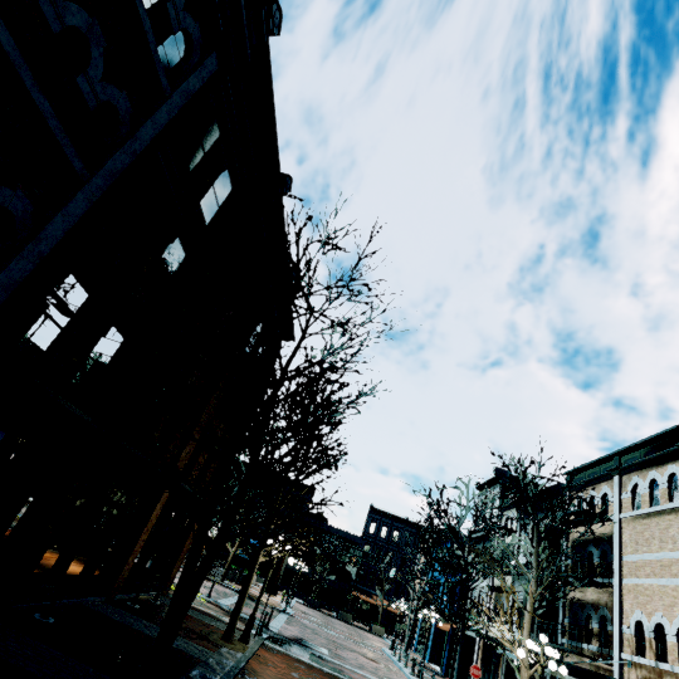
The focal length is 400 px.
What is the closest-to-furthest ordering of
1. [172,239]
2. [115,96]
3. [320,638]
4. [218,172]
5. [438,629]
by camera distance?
[115,96] → [172,239] → [218,172] → [320,638] → [438,629]

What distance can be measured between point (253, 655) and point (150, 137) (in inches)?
611

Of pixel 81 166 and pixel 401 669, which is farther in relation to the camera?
pixel 401 669

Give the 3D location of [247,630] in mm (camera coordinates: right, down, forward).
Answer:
(-3329, 10326, 13800)

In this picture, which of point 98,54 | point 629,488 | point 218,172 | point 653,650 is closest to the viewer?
point 98,54

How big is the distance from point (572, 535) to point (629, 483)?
4.52 m

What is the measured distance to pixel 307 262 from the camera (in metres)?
10.6

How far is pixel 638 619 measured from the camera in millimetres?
14642

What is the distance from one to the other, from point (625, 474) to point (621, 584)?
4382mm

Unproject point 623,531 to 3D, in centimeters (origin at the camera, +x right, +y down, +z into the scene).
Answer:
(1157, 789, 1690)

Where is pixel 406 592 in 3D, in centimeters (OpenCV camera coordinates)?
(835, 3225, 5068)

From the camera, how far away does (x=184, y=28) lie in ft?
24.7

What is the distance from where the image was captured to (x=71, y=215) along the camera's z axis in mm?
5989

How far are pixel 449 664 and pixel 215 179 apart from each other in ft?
116

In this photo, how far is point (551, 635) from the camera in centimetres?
1682

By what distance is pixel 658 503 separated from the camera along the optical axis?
15.8 metres

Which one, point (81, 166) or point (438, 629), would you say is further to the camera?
point (438, 629)

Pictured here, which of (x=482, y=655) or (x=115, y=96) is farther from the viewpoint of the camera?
(x=482, y=655)

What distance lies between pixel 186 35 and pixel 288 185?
719 cm

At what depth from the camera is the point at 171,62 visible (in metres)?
7.64

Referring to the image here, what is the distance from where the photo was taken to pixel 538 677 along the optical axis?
12.0 meters

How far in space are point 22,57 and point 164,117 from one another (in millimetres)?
2739

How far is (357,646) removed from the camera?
2645 centimetres
